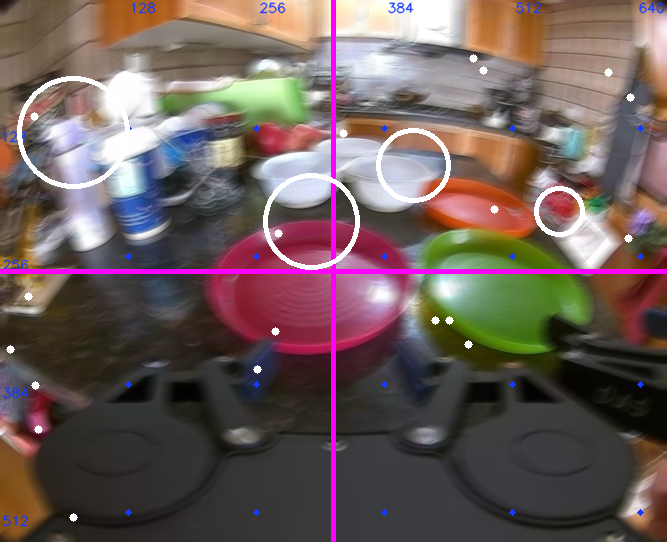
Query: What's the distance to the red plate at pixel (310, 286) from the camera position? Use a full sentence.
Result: The red plate at pixel (310, 286) lies at roughly 0.28 m from the camera.
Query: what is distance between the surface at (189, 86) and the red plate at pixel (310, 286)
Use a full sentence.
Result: distance from the surface at (189, 86) to the red plate at pixel (310, 286) is roughly 0.70 m
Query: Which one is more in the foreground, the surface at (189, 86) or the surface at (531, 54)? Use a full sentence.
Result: Between the surface at (189, 86) and the surface at (531, 54), the one that comes first in depth is the surface at (189, 86).
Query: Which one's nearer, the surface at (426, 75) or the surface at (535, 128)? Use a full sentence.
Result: The surface at (426, 75) and the surface at (535, 128) differ in depth, and the closer of them is the surface at (535, 128).
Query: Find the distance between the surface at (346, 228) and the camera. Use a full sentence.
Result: Relative to the camera, the surface at (346, 228) sits at a depth of 0.33 m.
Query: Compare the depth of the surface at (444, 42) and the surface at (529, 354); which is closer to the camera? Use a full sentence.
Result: Of the two, the surface at (444, 42) and the surface at (529, 354), the one nearest the camera is the surface at (529, 354).
